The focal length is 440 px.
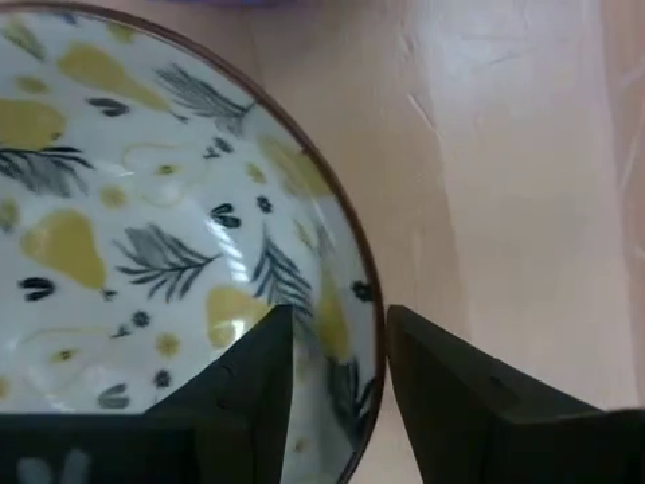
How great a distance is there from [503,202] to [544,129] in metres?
0.021

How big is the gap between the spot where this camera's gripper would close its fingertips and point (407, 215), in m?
0.037

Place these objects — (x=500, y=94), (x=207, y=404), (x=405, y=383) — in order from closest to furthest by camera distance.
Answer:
1. (x=207, y=404)
2. (x=405, y=383)
3. (x=500, y=94)

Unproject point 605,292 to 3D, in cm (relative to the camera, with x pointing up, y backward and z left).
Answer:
(-1.4, -12.6, -7.9)

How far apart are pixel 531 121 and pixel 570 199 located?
24mm

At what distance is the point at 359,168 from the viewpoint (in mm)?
124

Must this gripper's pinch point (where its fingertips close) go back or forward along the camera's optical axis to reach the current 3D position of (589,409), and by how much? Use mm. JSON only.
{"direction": "back", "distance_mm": 48}

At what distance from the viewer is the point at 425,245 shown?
127mm

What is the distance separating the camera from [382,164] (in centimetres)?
12.4

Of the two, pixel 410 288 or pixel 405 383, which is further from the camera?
pixel 410 288

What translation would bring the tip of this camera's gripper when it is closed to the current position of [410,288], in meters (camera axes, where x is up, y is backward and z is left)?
(0.006, -0.020, -0.021)

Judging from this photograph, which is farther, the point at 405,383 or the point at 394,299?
the point at 394,299

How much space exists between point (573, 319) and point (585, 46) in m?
0.073

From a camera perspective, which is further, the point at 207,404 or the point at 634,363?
the point at 634,363

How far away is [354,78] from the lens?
12.0cm

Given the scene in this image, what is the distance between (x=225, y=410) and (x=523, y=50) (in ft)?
0.369

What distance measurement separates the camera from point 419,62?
0.118 metres

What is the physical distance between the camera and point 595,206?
0.121 metres

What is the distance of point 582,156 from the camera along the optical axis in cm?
11.9

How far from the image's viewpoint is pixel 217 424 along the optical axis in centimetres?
4.3

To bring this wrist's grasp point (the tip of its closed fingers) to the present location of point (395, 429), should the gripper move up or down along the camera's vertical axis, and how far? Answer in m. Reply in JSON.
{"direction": "down", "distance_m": 0.040}

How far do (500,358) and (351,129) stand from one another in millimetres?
80

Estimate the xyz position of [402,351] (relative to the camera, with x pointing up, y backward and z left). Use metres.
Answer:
(-0.023, -0.092, -0.017)

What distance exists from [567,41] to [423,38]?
0.036m

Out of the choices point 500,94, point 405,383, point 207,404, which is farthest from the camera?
point 500,94

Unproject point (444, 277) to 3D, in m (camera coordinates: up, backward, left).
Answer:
(-0.010, -0.128, -0.035)

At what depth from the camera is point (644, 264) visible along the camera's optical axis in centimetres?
12.3
